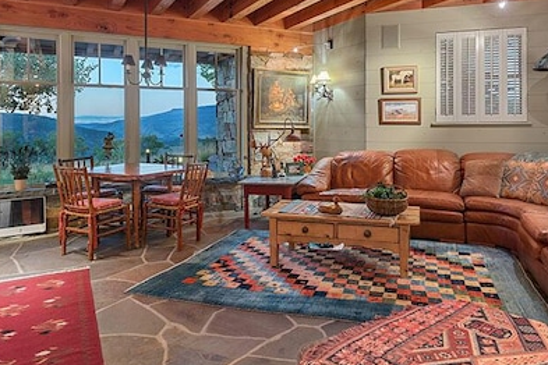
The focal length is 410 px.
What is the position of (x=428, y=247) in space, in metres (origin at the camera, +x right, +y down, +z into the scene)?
(1.56, 0.64, 4.18)

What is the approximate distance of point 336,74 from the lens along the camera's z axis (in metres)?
5.80

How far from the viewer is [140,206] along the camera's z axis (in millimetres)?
4374

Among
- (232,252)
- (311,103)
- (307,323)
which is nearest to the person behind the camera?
(307,323)

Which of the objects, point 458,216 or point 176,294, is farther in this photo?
point 458,216

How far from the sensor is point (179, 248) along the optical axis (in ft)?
13.7

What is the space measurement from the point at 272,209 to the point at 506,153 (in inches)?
117

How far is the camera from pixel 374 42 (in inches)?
211

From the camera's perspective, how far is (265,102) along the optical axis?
591 centimetres

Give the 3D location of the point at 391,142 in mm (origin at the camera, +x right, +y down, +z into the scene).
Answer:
(1573, -545, 5440)

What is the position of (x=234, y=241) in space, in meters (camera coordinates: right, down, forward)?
(-0.40, 0.60, 4.42)

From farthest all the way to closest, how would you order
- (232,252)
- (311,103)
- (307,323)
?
(311,103)
(232,252)
(307,323)

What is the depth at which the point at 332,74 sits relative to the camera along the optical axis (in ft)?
19.2

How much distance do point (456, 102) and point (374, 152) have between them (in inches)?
47.7

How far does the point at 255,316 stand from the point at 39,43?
4.16m

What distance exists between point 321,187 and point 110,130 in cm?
277

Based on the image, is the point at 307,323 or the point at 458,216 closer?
the point at 307,323

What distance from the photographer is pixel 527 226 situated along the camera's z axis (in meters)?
3.33

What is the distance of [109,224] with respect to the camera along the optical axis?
4619mm

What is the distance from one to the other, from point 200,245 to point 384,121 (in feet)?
9.46

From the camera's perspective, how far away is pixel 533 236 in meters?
3.16

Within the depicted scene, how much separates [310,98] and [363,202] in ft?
7.82

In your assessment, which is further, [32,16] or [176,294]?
[32,16]
